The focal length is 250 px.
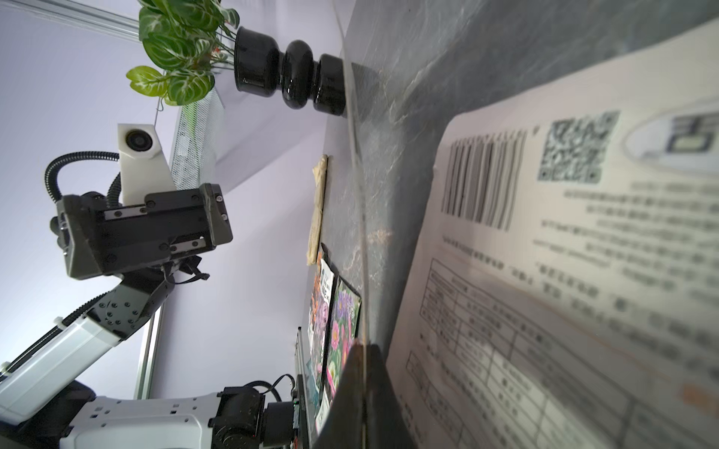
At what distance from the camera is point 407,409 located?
127mm

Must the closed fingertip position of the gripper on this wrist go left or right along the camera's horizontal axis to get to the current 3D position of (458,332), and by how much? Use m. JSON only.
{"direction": "right", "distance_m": 0.038}

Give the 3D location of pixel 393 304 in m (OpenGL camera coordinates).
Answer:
(0.021, -0.051, -0.160)

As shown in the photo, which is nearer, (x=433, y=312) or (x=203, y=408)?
(x=433, y=312)

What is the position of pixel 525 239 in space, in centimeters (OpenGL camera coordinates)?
(4.9, -0.6, -7.5)

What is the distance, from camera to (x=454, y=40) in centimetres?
12.8

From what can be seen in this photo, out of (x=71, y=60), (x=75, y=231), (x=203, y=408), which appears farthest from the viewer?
(x=71, y=60)

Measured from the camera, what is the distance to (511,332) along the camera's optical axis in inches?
3.04

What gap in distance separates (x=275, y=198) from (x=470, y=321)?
74.3cm

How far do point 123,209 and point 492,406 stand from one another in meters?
0.333

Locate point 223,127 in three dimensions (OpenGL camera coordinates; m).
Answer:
(-0.400, 0.245, -0.730)

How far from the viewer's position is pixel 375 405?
0.067 m

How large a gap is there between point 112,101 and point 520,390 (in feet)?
3.124

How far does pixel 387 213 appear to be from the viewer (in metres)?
0.190

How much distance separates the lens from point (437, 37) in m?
0.146

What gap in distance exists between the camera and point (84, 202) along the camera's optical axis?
0.225m

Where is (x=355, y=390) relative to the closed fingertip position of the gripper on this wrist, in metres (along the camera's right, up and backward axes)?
(-0.002, 0.006, 0.025)

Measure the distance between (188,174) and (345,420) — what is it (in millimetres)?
750

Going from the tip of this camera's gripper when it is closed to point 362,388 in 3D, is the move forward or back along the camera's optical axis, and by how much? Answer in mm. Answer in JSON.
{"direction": "back", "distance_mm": 24}

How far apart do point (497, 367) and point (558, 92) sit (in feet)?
0.258

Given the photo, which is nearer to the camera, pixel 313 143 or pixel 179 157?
pixel 179 157

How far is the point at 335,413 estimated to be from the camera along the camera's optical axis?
0.065 metres

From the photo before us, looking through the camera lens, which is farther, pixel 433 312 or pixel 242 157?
pixel 242 157

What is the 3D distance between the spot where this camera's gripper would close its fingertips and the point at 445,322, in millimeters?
39

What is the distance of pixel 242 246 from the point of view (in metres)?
0.744

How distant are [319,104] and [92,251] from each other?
0.353 meters

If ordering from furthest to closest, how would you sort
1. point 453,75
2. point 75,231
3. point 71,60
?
1. point 71,60
2. point 75,231
3. point 453,75
